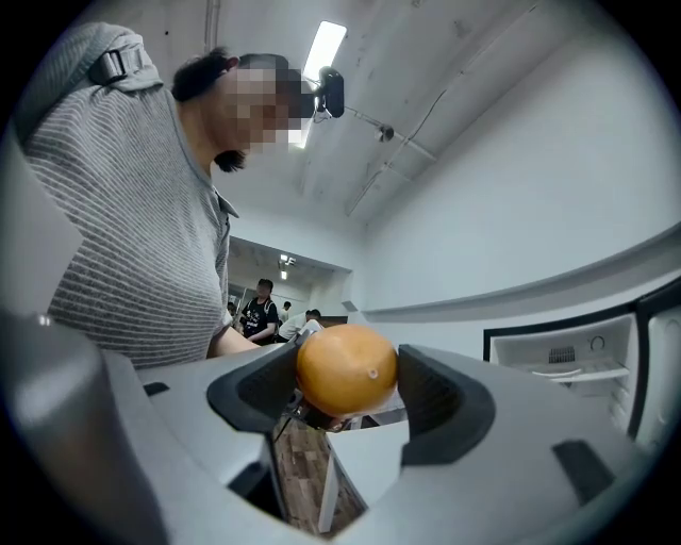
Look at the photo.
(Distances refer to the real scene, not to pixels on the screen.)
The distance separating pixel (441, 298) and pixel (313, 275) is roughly 456 centimeters.
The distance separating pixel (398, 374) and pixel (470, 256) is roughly 140 centimeters.
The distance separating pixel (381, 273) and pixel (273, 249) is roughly 178 centimeters.
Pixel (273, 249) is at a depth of 255 centimeters.
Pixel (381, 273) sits 234 centimeters from the camera.
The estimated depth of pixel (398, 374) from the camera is 9 centimeters.
